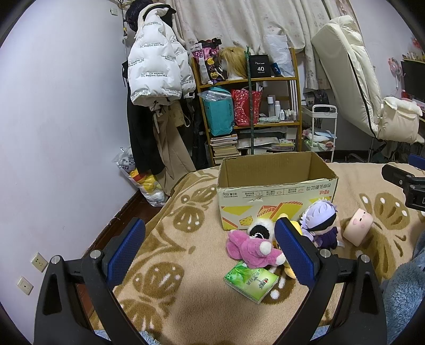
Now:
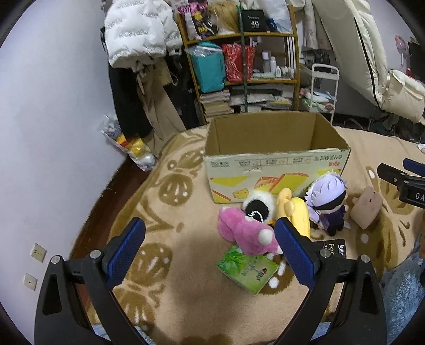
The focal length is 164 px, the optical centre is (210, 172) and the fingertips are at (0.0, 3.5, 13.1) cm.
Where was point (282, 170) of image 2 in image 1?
[280, 200]
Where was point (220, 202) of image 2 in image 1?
[228, 228]
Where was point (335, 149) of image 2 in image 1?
[324, 179]
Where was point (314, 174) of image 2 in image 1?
[307, 202]
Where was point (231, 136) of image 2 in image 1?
[238, 173]
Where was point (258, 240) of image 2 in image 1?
[260, 251]
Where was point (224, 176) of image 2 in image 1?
[232, 205]
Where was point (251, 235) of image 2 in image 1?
[254, 247]
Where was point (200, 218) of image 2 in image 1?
[210, 242]
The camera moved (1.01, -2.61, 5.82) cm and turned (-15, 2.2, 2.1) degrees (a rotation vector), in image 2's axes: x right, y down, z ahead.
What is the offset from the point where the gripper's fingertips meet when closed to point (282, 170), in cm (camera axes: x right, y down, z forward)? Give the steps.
In image 1: (280, 200)
Lens distortion: too large to triangulate
Estimated depth ≈ 23.5 cm
Right of the camera ≈ 11.1 cm
Down from the camera ≈ -0.3 cm
From the fingertips = (right, down, depth) - fingertips = (11.1, -0.3, 23.5) - (0.0, 3.5, 13.1) = (11.1, -3.8, 10.4) cm
Between the fingers? no
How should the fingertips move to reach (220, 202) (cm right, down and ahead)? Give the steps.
In image 1: (228, 228)
Lens distortion: too large to triangulate
Estimated depth ≈ 29.8 cm
Right of the camera = (x - centre x) * depth / focal length = (220 - 210) * 29.8 / 164 = 1.8 cm
Down from the camera = (y - centre y) * depth / focal length = (202 - 172) * 29.8 / 164 = 5.5 cm
From the fingertips = (right, down, depth) - fingertips = (1.8, 5.5, 29.8) - (0.0, 3.5, 13.1) = (1.8, 2.0, 16.7) cm
Between the fingers? no
